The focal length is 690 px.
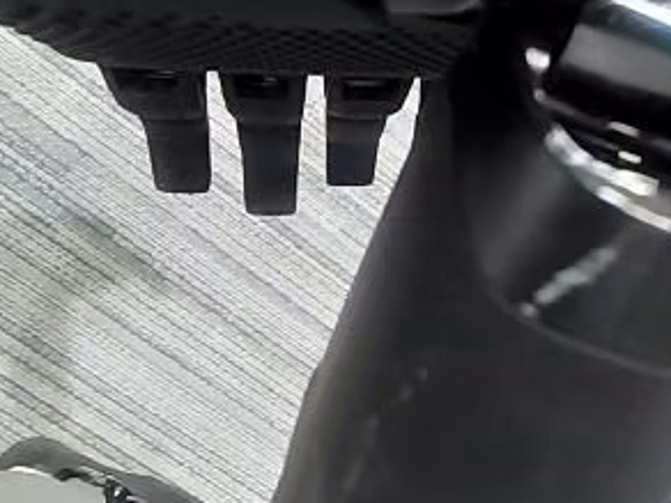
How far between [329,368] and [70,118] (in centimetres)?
53.5

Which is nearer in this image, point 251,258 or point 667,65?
point 667,65

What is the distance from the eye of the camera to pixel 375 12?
0.224 ft

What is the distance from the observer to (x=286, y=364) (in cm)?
63.8

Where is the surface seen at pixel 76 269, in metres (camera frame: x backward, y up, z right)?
(-0.579, -0.014, -0.211)

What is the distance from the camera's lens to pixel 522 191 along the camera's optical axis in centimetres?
7.8

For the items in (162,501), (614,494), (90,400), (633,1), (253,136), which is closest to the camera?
(633,1)

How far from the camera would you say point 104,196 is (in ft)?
1.931

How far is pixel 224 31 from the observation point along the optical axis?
7.6cm

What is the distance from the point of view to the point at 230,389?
620 millimetres

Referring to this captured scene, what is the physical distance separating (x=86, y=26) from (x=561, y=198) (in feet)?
0.180

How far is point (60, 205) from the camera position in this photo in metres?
0.577

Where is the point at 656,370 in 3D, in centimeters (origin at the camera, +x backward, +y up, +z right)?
(-8.0, -1.4, 3.7)

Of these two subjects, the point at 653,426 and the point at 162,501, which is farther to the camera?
the point at 162,501

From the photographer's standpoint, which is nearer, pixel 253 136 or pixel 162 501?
pixel 253 136

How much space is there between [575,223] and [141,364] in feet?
1.839

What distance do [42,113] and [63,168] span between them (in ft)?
0.159

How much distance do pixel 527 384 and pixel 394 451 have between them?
2.4 cm

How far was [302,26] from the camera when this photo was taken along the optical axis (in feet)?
0.238

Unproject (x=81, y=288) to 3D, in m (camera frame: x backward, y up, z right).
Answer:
(-0.580, -0.029, -0.208)

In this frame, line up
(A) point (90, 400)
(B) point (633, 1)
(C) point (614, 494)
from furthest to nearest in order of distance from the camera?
(A) point (90, 400) > (C) point (614, 494) > (B) point (633, 1)

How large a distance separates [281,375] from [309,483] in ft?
1.736

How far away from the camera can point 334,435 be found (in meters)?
0.109
